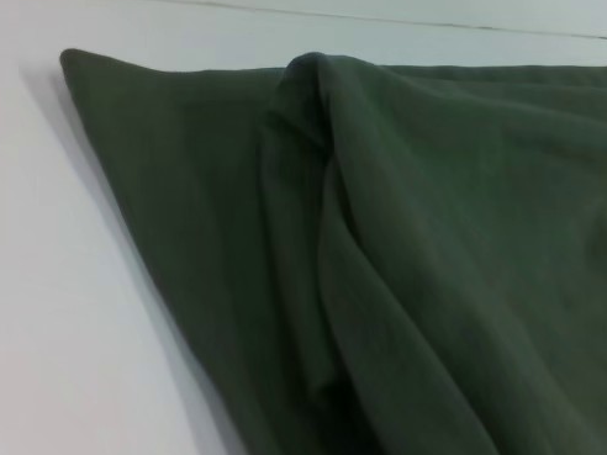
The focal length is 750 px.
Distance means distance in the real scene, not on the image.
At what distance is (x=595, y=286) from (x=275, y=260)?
0.14 m

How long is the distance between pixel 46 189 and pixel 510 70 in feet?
0.89

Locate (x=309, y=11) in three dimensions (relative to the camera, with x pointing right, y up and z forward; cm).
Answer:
(0.3, 11.2, 39.0)

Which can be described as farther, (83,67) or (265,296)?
(83,67)

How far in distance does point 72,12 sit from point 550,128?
22.9cm

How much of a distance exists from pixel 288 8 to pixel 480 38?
0.402 ft

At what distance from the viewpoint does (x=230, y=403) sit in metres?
0.22

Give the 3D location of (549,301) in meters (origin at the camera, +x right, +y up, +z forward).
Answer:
(0.098, -0.029, 0.296)

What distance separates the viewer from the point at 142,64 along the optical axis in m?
0.31

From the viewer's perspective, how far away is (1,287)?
0.22 metres

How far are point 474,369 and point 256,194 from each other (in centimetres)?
10.2

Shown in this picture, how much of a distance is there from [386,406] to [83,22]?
0.667ft

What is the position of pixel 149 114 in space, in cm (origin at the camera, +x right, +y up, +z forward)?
(-5.9, 4.4, 29.2)

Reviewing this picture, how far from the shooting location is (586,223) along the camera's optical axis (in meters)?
0.34

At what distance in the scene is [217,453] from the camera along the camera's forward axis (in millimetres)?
208

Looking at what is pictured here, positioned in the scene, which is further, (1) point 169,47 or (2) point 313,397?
(1) point 169,47

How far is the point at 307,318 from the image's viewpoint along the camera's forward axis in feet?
0.81

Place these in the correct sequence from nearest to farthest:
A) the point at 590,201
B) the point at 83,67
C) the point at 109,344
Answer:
the point at 109,344 → the point at 83,67 → the point at 590,201

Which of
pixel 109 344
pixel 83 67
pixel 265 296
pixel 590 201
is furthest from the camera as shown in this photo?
pixel 590 201

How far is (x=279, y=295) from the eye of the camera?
0.831 ft

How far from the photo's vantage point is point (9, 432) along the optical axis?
0.19 metres

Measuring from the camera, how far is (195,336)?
0.757 ft

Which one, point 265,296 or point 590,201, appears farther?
point 590,201
